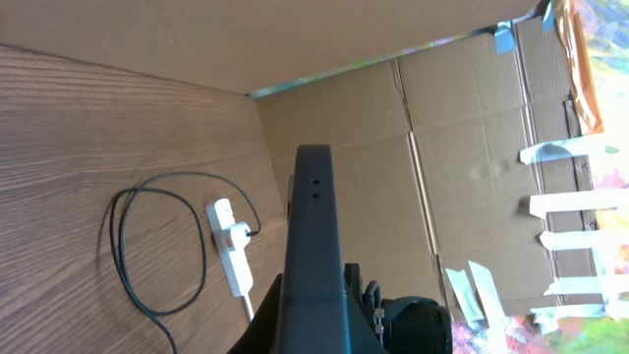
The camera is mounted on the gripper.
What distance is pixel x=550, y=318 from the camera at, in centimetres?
91 cm.
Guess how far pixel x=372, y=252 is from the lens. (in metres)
0.99 m.
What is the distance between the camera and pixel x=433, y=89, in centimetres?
89 cm.
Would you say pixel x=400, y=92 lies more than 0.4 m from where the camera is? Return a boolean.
True
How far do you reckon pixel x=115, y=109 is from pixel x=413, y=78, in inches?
29 in.
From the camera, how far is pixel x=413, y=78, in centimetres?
89 cm.
